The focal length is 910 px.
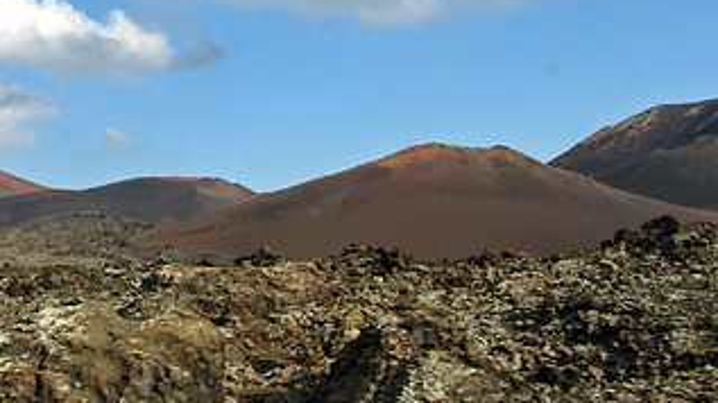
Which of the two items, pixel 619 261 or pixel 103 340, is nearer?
pixel 103 340

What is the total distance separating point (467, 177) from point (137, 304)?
35.1 m

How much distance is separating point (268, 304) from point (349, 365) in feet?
12.6

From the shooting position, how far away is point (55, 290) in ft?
51.3

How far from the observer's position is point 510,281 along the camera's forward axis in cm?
1238

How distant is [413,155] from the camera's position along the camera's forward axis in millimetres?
50653

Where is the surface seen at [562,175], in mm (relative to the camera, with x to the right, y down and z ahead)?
(10385, -1375, 49576)

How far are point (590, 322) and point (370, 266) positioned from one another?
17.8 feet

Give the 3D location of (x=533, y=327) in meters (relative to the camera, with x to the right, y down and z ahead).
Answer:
(1.88, 1.38, 10.49)

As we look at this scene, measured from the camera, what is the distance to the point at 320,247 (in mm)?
39264

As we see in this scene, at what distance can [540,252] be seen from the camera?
36989mm

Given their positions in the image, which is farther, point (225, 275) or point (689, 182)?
point (689, 182)

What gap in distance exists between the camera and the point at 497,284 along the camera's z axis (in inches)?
487

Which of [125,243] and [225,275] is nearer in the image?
[225,275]

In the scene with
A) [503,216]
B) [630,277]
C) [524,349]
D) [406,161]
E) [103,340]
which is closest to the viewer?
[103,340]

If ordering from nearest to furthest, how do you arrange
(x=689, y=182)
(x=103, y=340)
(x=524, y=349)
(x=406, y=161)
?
1. (x=103, y=340)
2. (x=524, y=349)
3. (x=406, y=161)
4. (x=689, y=182)

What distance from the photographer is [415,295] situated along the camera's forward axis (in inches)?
498

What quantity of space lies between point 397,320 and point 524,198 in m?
35.3

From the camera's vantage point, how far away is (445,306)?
11670 millimetres

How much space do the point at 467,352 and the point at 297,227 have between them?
113ft

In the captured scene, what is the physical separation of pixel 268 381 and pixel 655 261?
17.2 ft

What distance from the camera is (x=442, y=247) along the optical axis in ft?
124

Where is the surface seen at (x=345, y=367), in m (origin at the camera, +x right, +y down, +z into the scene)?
(-0.15, 1.68, 9.32)
